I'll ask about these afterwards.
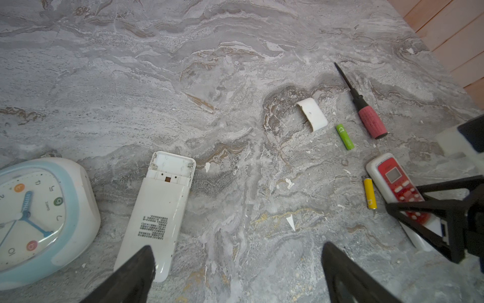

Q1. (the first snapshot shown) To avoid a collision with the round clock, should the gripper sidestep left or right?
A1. right

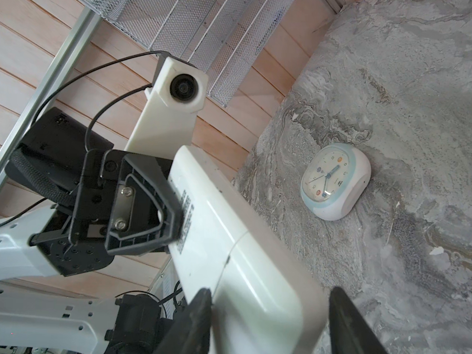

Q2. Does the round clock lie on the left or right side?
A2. right

